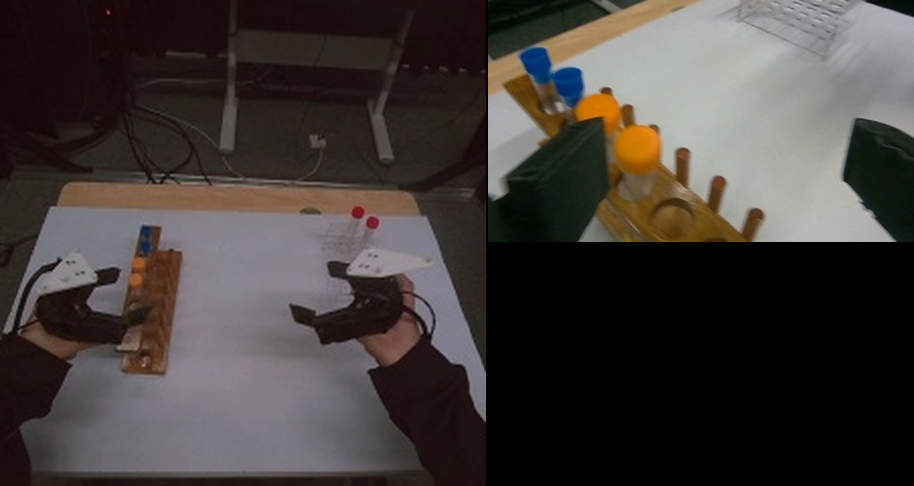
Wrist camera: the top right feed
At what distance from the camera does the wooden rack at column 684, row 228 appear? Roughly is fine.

15 cm

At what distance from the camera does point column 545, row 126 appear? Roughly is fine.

18 cm

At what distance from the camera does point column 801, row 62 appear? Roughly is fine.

39 cm

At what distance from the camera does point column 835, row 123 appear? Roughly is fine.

32 cm

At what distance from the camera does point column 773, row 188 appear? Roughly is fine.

26 cm

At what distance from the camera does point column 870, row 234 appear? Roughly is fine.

23 cm

